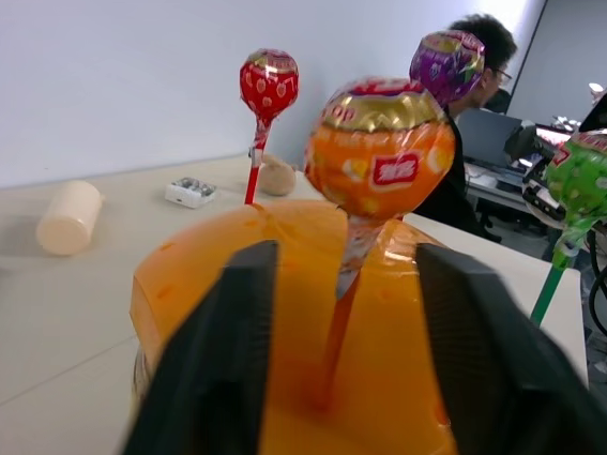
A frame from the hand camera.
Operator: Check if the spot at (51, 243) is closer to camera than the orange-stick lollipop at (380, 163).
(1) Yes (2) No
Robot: 2
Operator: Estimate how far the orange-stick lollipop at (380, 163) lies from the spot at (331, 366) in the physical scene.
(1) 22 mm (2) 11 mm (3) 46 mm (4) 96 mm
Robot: 3
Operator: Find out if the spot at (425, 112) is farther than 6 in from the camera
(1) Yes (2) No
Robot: 2
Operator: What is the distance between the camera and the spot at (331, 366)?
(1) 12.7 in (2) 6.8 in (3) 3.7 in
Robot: 3
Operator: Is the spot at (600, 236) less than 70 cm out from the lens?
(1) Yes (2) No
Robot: 1
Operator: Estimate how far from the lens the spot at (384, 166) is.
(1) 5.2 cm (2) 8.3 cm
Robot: 2
